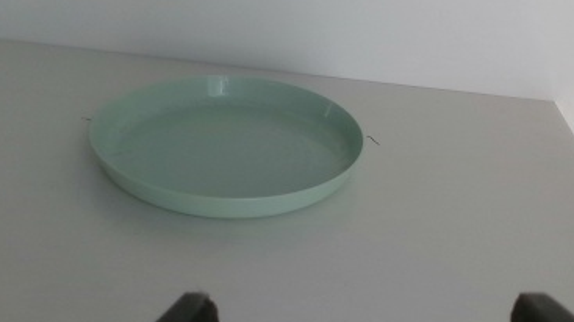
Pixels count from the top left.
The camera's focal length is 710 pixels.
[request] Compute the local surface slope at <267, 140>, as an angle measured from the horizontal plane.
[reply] Approximately 1 deg.
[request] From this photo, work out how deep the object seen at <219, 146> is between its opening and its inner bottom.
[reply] Approximately 0.016 m.
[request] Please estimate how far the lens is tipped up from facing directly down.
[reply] Approximately 61 deg.
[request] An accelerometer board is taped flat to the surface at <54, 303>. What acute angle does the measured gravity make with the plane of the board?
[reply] Approximately 90 deg.
